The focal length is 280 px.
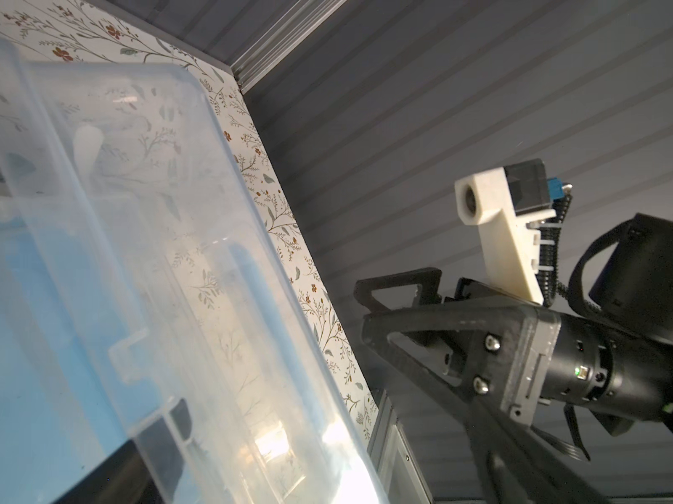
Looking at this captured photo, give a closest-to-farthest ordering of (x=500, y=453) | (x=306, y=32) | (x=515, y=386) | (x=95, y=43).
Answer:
(x=500, y=453), (x=515, y=386), (x=95, y=43), (x=306, y=32)

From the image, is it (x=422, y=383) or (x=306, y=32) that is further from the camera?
(x=306, y=32)

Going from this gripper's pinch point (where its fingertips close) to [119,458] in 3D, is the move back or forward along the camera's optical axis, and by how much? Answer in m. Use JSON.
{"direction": "back", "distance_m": 0.027}

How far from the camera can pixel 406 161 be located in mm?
534

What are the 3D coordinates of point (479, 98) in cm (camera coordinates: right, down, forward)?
(23.6, -23.8, 47.6)

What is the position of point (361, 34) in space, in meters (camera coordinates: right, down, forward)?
(0.045, -0.373, 0.521)

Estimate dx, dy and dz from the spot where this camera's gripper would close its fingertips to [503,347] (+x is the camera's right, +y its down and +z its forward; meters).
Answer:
(0.086, -0.007, 0.049)

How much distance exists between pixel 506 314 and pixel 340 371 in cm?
42.1

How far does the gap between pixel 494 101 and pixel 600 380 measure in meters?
0.431

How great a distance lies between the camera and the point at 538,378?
0.480 feet

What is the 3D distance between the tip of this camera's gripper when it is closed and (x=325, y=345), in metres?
0.422

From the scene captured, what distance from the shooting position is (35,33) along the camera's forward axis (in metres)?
0.266

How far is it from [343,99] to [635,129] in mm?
453

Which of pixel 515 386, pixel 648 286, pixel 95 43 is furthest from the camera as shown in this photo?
pixel 95 43

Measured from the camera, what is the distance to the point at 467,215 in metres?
0.195

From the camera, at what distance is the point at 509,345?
0.141 metres

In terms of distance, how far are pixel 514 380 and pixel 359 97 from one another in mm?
526

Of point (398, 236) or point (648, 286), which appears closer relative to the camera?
point (648, 286)

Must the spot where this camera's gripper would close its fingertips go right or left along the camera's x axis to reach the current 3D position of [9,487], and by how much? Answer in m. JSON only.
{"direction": "left", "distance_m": 0.192}

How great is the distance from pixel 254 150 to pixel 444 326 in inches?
19.04

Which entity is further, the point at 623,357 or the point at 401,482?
the point at 401,482

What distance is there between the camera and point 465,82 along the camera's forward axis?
479 mm

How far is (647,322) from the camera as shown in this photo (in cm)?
16.9

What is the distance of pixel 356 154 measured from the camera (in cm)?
56.5

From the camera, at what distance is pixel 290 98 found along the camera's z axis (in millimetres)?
593

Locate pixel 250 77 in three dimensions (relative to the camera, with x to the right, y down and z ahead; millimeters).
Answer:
(-184, -352, 604)

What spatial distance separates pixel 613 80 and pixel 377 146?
348mm
